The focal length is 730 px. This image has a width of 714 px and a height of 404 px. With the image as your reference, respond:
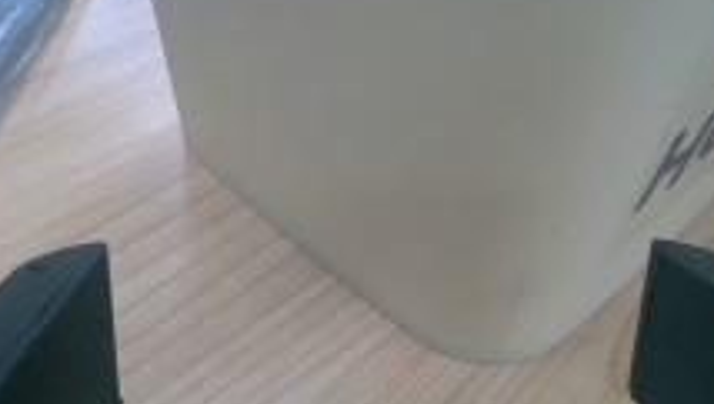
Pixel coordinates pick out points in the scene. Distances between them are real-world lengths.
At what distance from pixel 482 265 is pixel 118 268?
0.099m

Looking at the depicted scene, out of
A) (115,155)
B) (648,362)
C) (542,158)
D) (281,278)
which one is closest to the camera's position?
(648,362)

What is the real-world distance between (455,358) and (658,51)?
0.294 feet

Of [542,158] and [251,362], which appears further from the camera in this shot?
[251,362]

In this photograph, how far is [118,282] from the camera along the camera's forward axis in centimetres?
18.8

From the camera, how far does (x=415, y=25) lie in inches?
4.99

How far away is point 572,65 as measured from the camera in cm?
11.5

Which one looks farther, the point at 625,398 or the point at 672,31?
the point at 625,398

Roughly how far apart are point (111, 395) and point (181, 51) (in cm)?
12.0

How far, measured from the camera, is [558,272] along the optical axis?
15.3 cm

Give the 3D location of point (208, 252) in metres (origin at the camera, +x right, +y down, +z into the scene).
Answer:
(-0.041, 0.014, 0.197)

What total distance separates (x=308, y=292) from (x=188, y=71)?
6.9 centimetres

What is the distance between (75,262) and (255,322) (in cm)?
9.4

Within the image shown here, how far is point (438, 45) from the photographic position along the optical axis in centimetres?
12.5

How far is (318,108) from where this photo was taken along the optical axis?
16.1 cm

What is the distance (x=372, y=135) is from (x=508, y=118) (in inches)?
1.36

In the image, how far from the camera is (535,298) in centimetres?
15.8

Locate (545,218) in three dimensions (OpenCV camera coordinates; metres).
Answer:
(0.035, 0.003, 0.139)

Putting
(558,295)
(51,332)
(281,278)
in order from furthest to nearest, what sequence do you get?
(281,278), (558,295), (51,332)

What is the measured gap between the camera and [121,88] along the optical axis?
9.83 inches

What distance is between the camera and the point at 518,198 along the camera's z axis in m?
0.136

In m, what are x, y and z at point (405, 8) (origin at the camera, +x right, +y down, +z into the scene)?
(0.008, -0.033, 0.127)

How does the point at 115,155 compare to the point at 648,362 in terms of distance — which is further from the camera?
the point at 115,155
